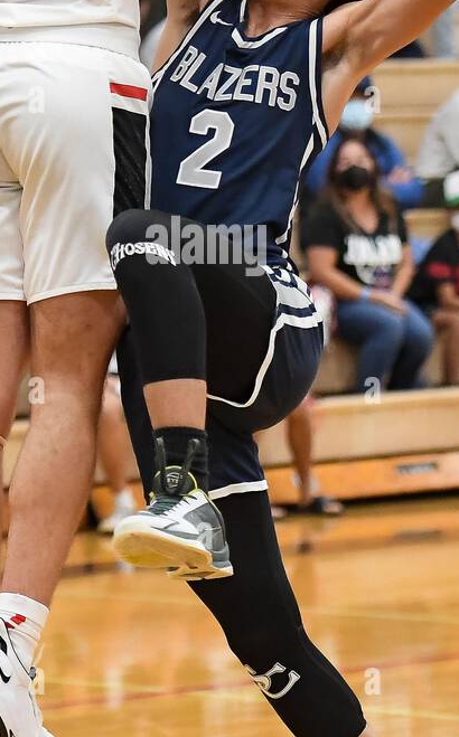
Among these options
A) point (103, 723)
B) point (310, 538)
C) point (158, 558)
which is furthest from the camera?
point (310, 538)

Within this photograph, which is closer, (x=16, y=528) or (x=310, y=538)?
(x=16, y=528)

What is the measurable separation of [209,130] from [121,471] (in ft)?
21.3

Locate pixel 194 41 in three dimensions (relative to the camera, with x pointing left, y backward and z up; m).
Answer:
(0.07, -4.61, 0.65)

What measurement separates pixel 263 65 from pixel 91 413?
0.76m

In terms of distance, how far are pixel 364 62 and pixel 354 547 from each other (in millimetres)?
6473

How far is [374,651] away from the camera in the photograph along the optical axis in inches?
327

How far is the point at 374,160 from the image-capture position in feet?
38.9

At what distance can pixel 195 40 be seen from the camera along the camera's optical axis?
15.1ft

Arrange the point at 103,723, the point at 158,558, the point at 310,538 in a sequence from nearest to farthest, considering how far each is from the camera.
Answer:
the point at 158,558, the point at 103,723, the point at 310,538

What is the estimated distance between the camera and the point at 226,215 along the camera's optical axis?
4.42 meters

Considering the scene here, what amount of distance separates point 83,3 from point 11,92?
23cm

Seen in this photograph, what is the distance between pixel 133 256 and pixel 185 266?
12 centimetres

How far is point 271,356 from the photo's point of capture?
4362 millimetres

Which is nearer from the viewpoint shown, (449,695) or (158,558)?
(158,558)

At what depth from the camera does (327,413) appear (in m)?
12.0

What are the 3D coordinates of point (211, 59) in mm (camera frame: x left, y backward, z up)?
(36, -4550, 604)

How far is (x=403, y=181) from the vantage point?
507 inches

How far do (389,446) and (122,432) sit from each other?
1.78 meters

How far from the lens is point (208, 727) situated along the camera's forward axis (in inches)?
281

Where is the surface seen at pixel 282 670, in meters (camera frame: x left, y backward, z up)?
(-0.10, -4.47, -0.58)

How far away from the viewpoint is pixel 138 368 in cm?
429

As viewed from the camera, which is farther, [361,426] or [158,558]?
[361,426]
